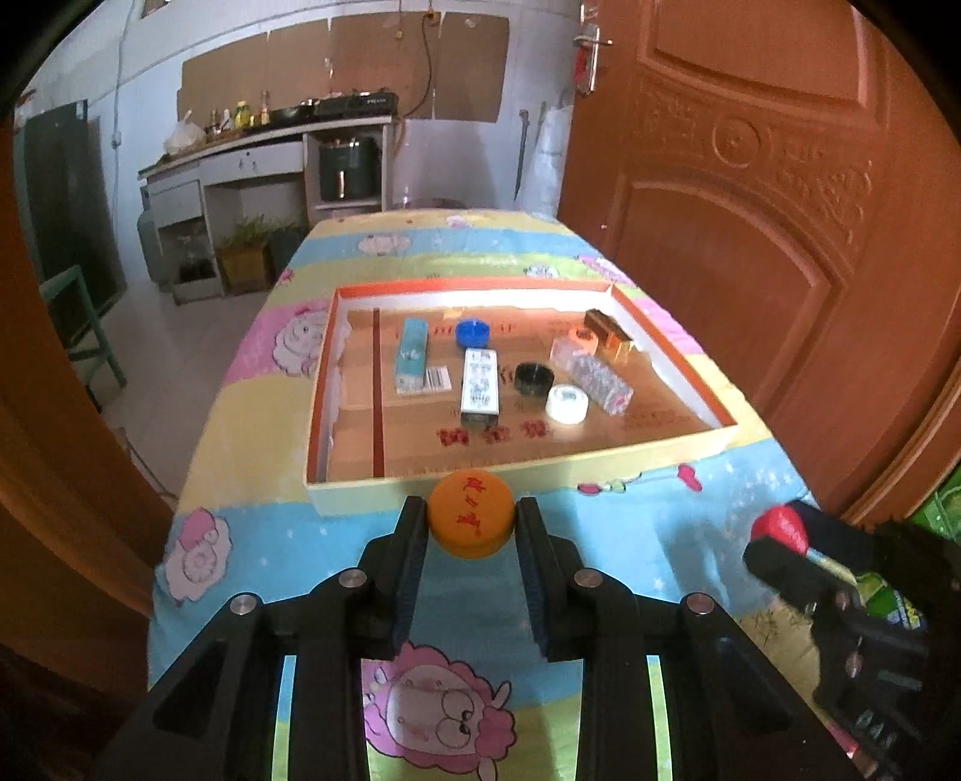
Does the width of the white cap seen at x=565, y=408 fall short of 2 in? Return a boolean.
True
Along the camera's depth axis, is the white cap seen at x=565, y=408 closer or farther than the orange cap seen at x=472, y=505?
farther
